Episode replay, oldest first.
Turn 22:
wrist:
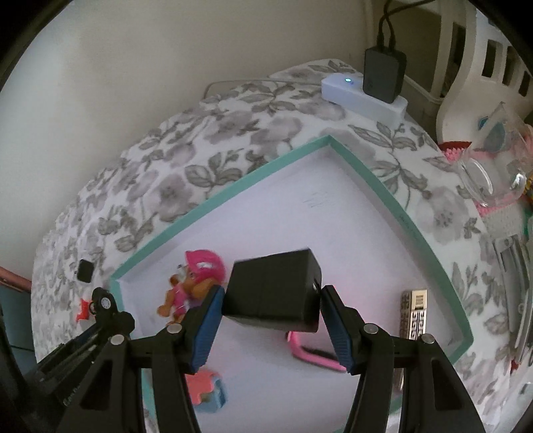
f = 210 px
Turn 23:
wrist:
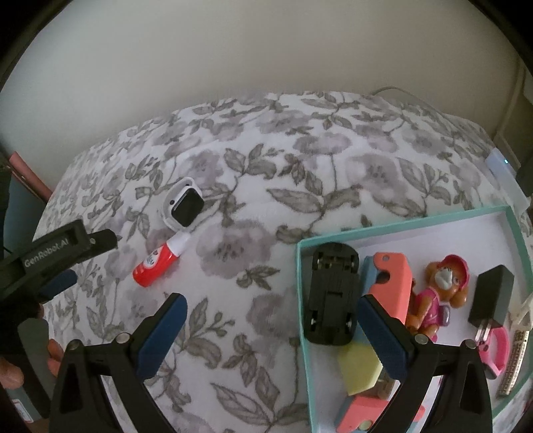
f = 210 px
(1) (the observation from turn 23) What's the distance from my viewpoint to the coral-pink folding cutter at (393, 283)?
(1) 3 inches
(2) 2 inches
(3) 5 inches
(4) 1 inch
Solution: 3
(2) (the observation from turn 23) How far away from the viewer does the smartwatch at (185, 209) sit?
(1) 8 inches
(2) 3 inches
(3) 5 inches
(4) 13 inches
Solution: 1
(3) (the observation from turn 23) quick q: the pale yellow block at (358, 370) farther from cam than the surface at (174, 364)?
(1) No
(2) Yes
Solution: 1
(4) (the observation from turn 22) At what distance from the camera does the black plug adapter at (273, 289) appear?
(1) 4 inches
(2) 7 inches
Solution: 1
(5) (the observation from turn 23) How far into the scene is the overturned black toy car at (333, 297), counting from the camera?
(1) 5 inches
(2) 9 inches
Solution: 1
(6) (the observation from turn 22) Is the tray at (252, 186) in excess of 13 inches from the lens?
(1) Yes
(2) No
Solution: 2
